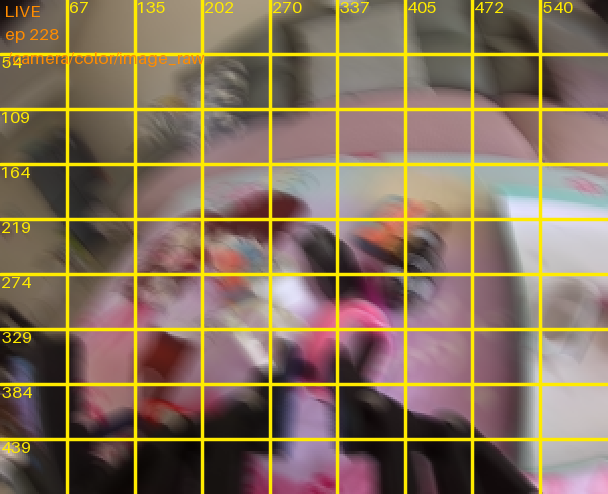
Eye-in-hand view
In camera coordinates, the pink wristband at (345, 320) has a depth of 12.3 cm.
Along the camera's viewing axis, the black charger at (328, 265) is 18.6 cm out.
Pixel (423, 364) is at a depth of 14.6 cm.
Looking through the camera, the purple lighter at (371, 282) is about 19.6 cm away.
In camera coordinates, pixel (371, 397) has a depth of 7.1 cm.
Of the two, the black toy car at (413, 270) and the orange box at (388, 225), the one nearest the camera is the black toy car.
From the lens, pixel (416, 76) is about 61.1 cm away.
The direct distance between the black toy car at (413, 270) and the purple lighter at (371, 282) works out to 3.7 cm.
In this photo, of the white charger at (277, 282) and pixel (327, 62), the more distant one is pixel (327, 62).
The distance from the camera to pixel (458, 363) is 13.6 cm.
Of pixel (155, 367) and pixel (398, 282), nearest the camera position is pixel (398, 282).
